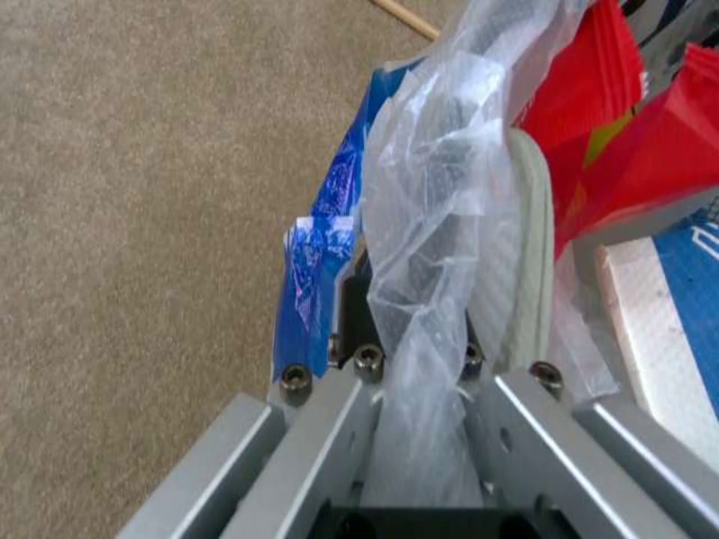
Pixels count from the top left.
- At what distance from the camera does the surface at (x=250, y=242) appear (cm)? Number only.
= 39.5
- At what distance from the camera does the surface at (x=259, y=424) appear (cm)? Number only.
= 7.6
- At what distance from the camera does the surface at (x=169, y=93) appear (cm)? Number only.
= 43.7
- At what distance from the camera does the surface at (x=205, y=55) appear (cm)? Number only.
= 46.3
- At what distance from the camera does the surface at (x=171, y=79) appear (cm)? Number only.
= 44.3
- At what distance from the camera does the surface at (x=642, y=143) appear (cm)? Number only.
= 10.0
